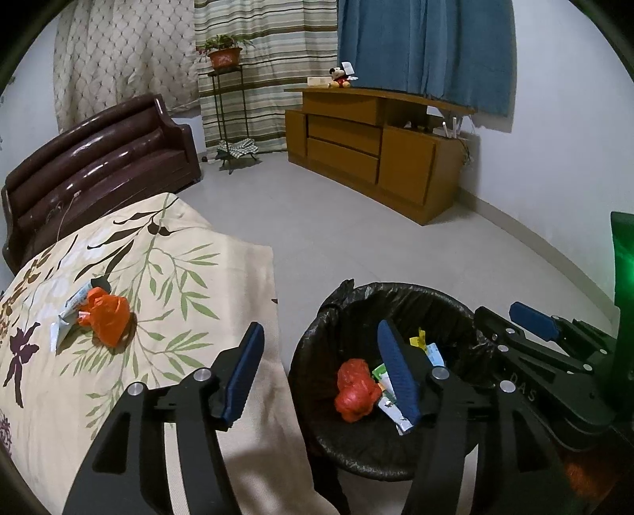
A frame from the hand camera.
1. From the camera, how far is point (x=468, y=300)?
0.89 meters
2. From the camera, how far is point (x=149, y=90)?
1.45 meters
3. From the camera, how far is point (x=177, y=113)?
1.79 meters
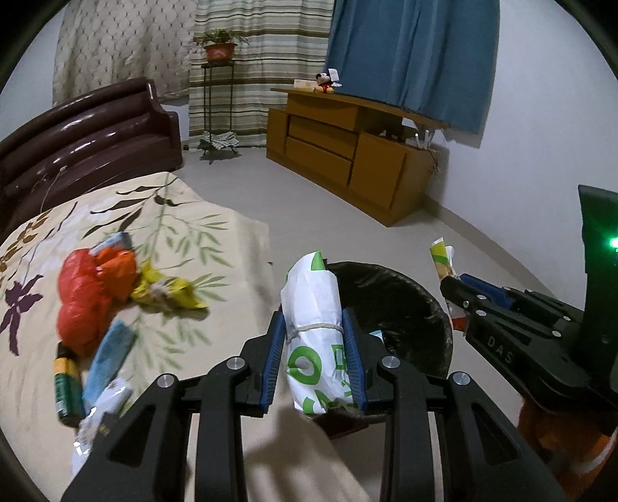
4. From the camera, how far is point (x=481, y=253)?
1.35 meters
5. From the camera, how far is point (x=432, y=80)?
1.09 meters
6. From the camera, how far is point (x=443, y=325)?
0.29 meters
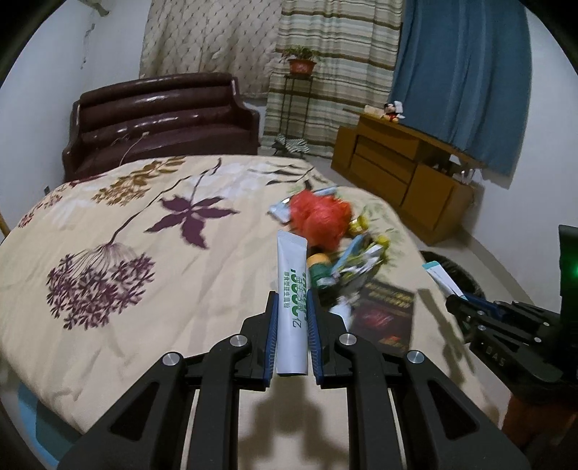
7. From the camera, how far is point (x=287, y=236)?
0.15 meters
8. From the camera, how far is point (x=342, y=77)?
1.88 meters
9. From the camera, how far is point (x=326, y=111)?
2.16 meters
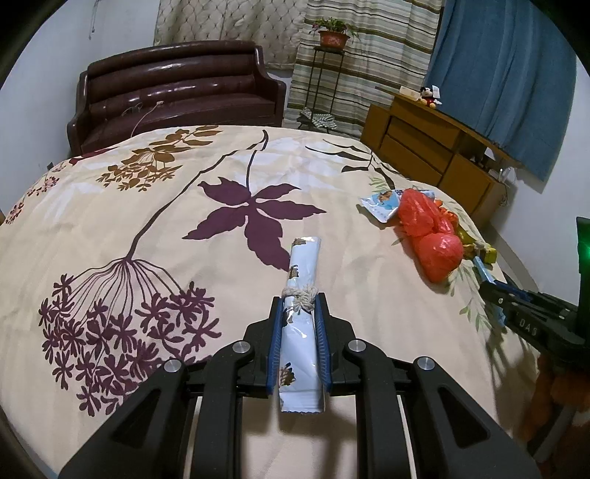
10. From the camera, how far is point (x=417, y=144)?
1.41 meters
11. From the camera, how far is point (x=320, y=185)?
0.26 meters
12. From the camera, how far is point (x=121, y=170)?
0.23 meters
